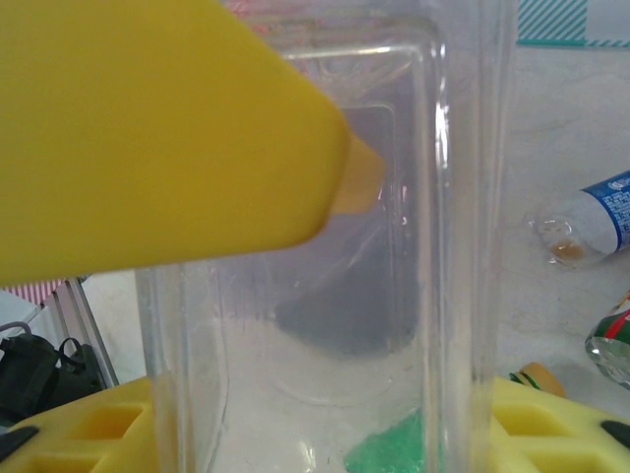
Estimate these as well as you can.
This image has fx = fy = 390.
**Question:** What's the camera depth reading for the blue-labelled bottle at <600, 212>? A rough figure will do. Write numbers in words.
**Answer:** thirty centimetres

**Question:** Say the depth of pixel <587, 409>. A rough figure will do. Write numbers in words.
**Answer:** seven centimetres

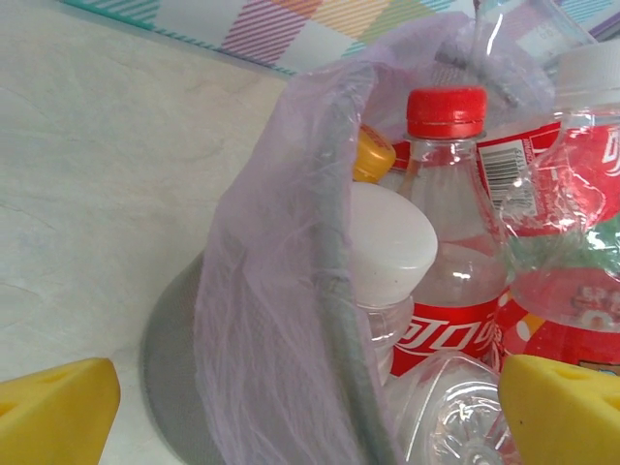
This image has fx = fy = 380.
**Question:** What's the camera depth reading for pixel <95, 201>? A rough figure will do. Write numbers in words.
**Answer:** thirty-three centimetres

**Question:** Say the depth of pixel <122, 212>. A rough figure will do. Write numbers in words.
**Answer:** thirty-five centimetres

